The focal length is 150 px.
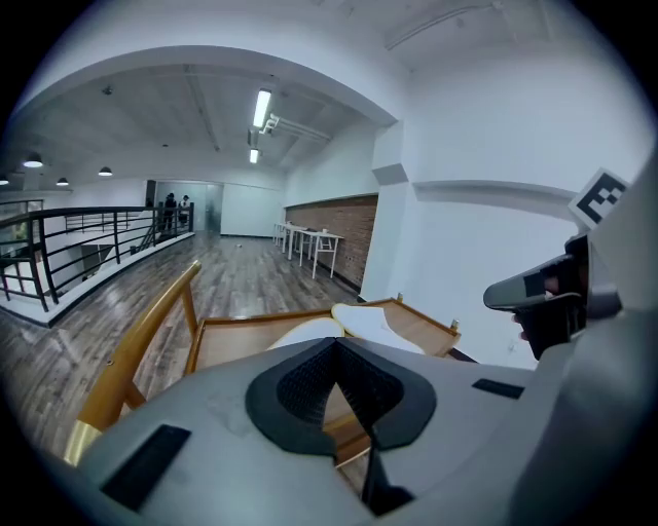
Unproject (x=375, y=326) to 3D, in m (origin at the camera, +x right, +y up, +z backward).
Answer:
(0.110, -0.161, -0.373)

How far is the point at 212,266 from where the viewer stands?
2.346 m

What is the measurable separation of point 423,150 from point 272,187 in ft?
17.191

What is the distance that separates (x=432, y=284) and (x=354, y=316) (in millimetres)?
1309

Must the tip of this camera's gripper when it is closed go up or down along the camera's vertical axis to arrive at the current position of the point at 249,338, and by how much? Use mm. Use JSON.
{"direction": "down", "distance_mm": 111}

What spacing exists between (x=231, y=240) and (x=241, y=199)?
147.8 cm

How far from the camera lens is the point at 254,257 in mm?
3282

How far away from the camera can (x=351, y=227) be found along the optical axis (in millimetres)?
2473

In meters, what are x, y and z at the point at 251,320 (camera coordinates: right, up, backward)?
(-0.198, -0.141, -0.345)

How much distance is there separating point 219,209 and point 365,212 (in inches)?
209.51

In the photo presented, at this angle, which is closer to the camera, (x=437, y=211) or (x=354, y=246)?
(x=437, y=211)

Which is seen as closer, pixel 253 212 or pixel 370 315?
pixel 370 315

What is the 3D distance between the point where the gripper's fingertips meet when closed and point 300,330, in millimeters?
264

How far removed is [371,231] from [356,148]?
4.601 feet

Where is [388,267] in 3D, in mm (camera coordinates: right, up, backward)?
(588, -52, -1596)

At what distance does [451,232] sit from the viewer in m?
1.185

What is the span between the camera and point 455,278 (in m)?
1.155

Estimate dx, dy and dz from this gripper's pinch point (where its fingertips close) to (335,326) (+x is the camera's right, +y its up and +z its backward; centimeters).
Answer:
(0.0, -10.7, -26.7)

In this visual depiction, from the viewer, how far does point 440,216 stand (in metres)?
1.269

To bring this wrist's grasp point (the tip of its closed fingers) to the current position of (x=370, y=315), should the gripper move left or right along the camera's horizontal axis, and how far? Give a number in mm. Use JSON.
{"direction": "right", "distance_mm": 93}

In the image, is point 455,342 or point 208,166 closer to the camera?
point 455,342

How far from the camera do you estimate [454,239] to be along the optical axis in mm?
1164

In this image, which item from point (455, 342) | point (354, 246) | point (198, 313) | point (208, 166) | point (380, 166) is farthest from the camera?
point (208, 166)

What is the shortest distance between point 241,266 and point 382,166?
268.1 cm

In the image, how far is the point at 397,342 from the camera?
1.114 ft

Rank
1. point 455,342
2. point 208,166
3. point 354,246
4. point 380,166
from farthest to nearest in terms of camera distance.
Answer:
point 208,166
point 354,246
point 380,166
point 455,342

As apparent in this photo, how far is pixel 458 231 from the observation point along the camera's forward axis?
113.7 centimetres
